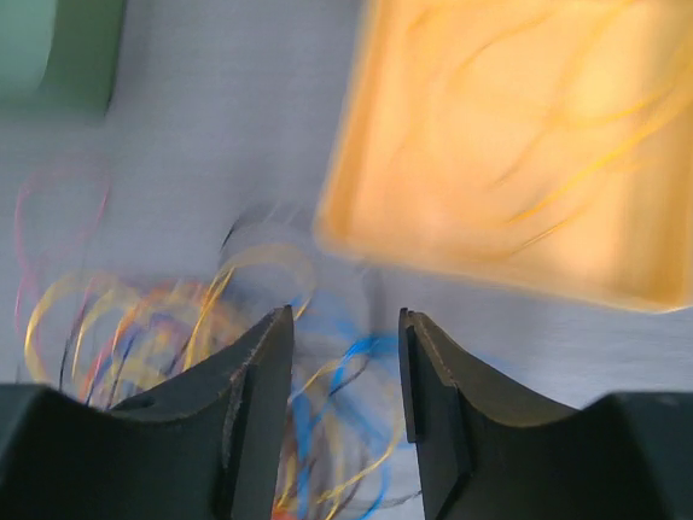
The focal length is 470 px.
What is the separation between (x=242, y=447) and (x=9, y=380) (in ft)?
1.14

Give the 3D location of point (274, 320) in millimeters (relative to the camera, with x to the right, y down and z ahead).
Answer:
(-20, 17, 132)

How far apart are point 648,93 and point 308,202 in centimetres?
21.8

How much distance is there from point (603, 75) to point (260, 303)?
0.846ft

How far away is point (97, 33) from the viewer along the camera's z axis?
34.3 cm

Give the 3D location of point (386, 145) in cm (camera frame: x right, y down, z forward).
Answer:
(2.6, -7.4, 30.7)

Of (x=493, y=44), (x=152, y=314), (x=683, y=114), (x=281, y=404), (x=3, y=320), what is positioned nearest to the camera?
(x=281, y=404)

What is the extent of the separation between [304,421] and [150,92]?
0.856 feet

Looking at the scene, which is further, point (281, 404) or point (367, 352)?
point (367, 352)

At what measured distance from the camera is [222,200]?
0.33m

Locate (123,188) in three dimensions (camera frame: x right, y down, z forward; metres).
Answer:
(-0.161, -0.052, 0.345)

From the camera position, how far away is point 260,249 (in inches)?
12.47

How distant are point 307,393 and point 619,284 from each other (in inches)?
7.78

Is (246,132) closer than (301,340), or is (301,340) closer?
(301,340)

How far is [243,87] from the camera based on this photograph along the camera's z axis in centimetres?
33.7

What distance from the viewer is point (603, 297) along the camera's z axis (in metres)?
0.27

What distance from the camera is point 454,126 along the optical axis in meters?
0.30

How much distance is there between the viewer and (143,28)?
1.186 feet

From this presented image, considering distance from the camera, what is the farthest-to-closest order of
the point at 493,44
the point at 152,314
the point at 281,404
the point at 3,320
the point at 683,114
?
the point at 3,320, the point at 152,314, the point at 493,44, the point at 683,114, the point at 281,404

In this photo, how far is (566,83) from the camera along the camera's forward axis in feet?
0.95

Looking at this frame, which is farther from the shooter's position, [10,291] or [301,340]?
[10,291]

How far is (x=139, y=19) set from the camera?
36.3 cm

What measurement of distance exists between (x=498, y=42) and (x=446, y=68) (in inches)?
1.43
